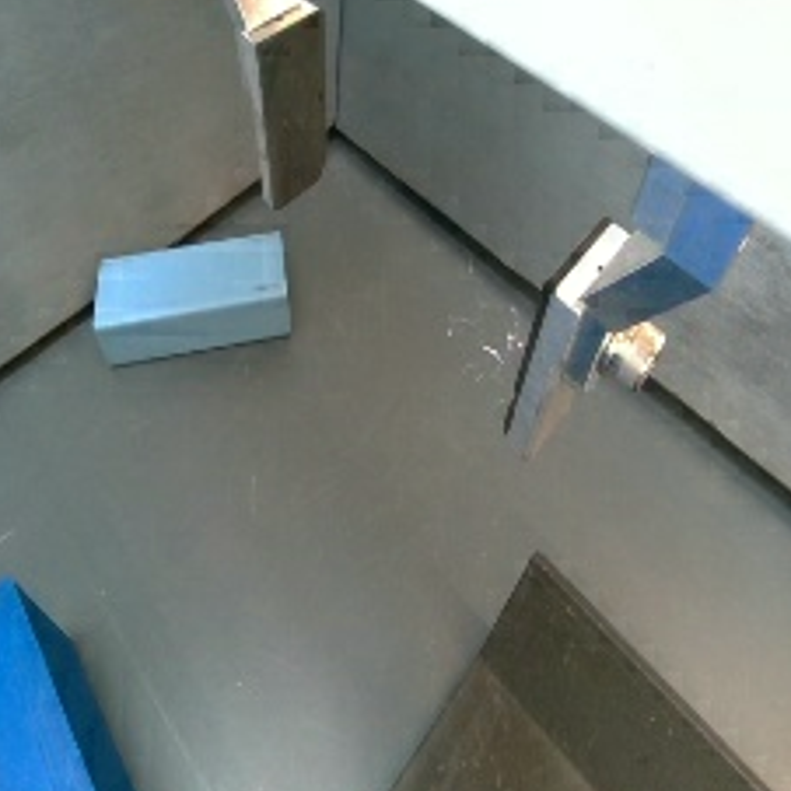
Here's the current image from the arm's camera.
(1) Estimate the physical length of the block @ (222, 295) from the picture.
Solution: 9.9 cm
